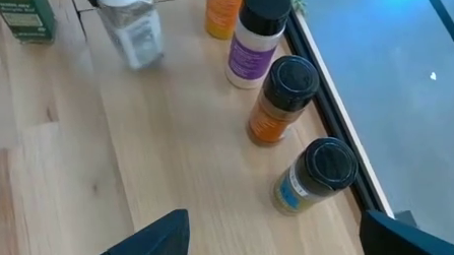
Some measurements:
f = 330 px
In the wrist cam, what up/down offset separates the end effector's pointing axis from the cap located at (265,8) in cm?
8.5 up
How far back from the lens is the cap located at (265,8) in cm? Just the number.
28.7
